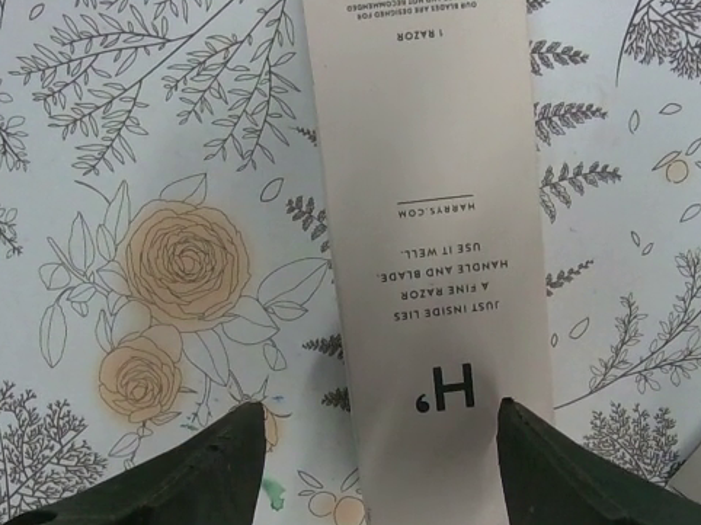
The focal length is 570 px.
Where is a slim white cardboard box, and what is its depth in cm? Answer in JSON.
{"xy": [422, 67], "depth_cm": 14.1}
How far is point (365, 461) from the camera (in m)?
0.16
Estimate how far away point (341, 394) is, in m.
0.19
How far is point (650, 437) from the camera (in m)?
0.20
